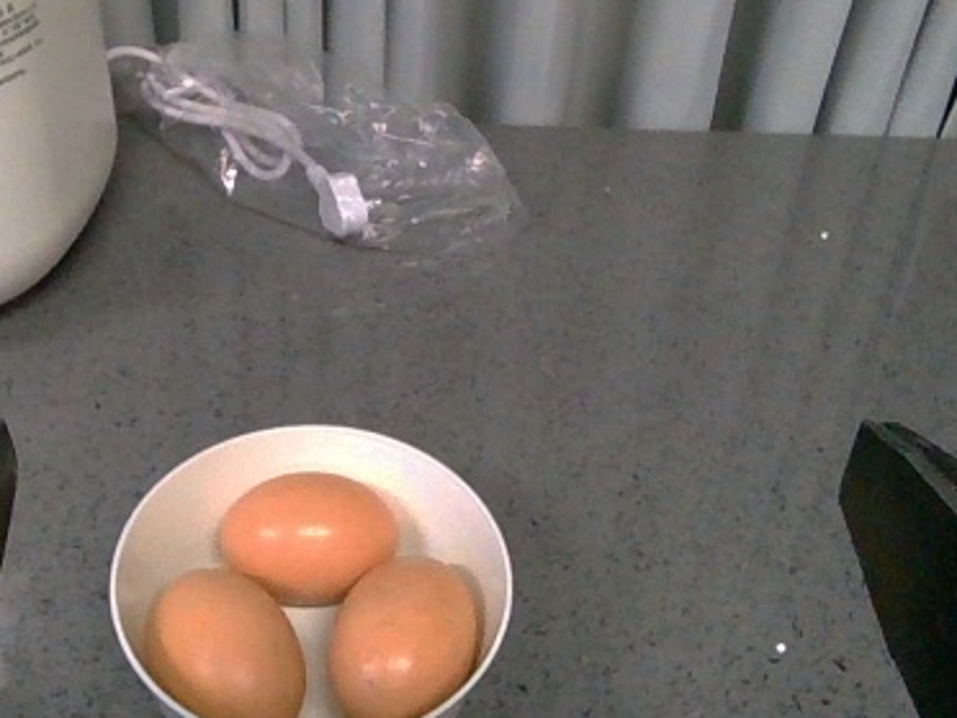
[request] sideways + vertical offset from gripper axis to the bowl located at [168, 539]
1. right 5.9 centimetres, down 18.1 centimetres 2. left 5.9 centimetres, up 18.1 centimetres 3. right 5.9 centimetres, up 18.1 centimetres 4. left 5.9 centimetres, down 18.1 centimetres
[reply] 4.
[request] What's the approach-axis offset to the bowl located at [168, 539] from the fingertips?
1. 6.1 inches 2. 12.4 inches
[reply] 1.
